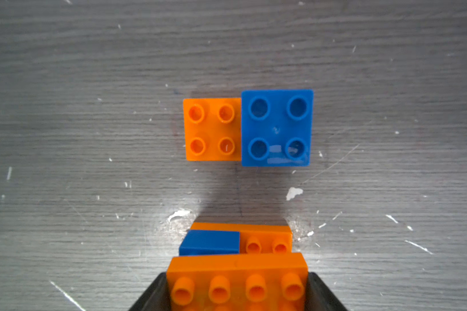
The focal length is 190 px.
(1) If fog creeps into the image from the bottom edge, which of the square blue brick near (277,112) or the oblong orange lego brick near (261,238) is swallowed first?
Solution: The oblong orange lego brick
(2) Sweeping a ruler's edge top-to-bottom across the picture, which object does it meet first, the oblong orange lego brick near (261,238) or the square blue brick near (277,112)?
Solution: The square blue brick
